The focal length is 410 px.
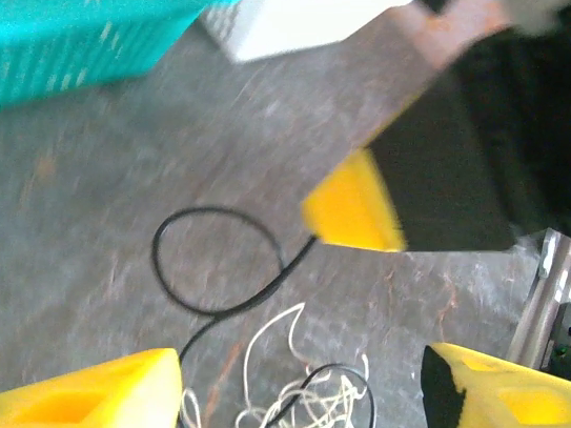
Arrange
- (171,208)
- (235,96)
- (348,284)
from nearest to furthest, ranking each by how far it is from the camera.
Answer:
(171,208)
(348,284)
(235,96)

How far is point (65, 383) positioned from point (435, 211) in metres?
0.102

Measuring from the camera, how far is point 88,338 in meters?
0.230

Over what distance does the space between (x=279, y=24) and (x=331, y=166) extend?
0.135 m

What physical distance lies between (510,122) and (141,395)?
117 millimetres

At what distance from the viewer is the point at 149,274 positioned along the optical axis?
0.864ft

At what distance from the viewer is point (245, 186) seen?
0.335 meters

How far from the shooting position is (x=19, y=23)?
17.8 cm

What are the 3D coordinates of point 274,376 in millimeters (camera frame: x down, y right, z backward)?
(108, -7, -272)

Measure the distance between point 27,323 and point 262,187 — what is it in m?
0.188

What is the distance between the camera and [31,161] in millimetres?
259

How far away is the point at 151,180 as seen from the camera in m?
0.295

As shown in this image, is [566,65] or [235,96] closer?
[566,65]

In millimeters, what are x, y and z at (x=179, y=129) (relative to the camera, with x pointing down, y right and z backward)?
(-67, -84, -329)

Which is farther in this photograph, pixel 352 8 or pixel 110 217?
pixel 352 8

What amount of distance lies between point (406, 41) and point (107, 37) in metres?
0.502

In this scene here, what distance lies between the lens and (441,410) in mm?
81

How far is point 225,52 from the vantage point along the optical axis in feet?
1.312

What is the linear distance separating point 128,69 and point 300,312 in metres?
0.222

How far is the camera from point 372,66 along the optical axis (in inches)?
20.97

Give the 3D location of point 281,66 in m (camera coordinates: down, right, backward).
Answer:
(-0.155, -0.004, -0.435)

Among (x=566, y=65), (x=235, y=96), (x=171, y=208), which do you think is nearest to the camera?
(x=566, y=65)

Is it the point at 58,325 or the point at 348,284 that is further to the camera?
the point at 348,284
